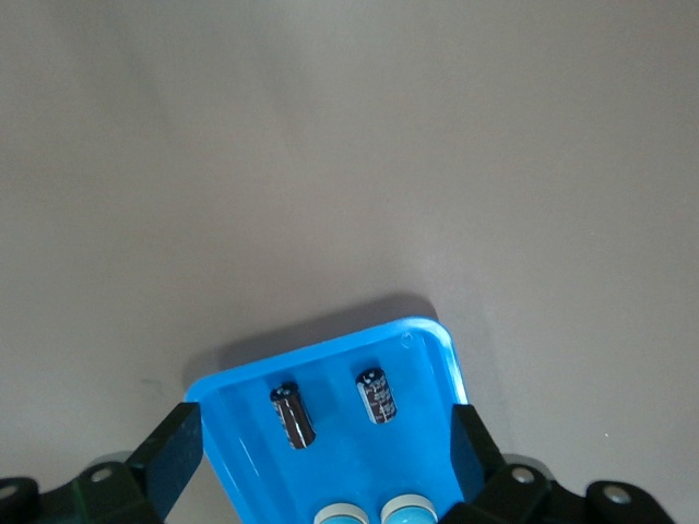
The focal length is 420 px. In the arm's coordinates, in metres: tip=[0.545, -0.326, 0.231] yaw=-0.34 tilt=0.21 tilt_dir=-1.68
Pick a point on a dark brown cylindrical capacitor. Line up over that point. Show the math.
Dark brown cylindrical capacitor: at (285, 397)
Spot straight below the gripper: (328, 259)
Offset right in the picture: about -0.046 m
Offset up in the picture: about -0.128 m
Picture right, in the arm's axes = (cos(yaw), sin(yaw)) = (cos(-0.34), sin(-0.34)) = (0.943, -0.333)
Picture up, in the arm's axes = (-sin(yaw), cos(yaw)) = (0.333, 0.943)
Move = offset right * picture right + offset up * picture up = -0.046 * (0.943, -0.333) + (-0.128) * (0.333, 0.943) = (-0.086, -0.105) m
Goal = tip + move = (0.545, -0.326) + (-0.086, -0.105) = (0.459, -0.431) m
Length of the move = sqrt((-0.086)^2 + (-0.105)^2) = 0.136 m
Lined up already (within 0.02 m)? 0.136 >= 0.02, so no
